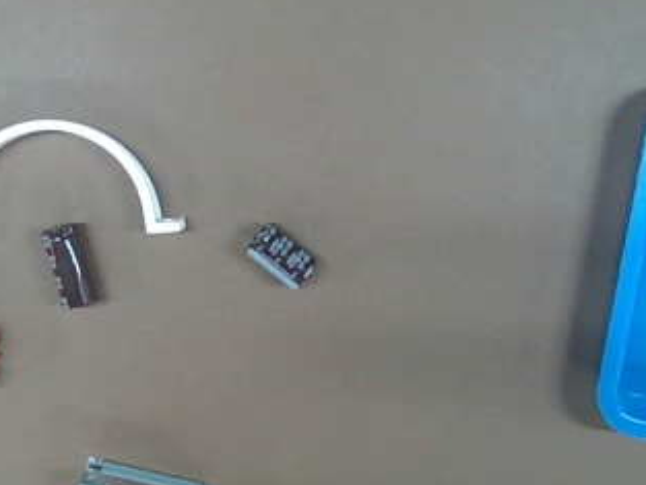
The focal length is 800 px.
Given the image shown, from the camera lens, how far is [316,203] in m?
0.621

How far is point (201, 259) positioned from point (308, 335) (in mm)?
103

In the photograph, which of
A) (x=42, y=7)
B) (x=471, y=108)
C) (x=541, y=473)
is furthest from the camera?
(x=541, y=473)

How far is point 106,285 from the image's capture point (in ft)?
2.000

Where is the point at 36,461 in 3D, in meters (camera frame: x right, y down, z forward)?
(-0.232, 0.178, 0.623)

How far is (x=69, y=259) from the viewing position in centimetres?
57.8

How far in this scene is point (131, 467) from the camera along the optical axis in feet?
2.072

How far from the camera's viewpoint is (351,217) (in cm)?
62.6

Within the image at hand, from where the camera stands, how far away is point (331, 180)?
24.40 inches

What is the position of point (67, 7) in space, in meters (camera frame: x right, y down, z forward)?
(-0.191, -0.177, 0.576)

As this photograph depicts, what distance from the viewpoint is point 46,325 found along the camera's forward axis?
60.8 centimetres

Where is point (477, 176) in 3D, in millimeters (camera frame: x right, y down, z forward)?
(115, -50, 633)

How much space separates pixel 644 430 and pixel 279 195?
0.325m

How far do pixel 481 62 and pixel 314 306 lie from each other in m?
0.222

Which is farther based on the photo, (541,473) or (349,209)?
(541,473)

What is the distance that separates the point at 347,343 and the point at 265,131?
0.584 feet

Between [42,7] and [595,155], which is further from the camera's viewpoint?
[595,155]

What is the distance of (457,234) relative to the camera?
0.638m

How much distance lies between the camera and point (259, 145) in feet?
1.998

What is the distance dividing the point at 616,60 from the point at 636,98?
0.106ft

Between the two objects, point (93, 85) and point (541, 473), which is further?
point (541, 473)

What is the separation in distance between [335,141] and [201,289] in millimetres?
154

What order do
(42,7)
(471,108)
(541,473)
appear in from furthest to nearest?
(541,473), (471,108), (42,7)
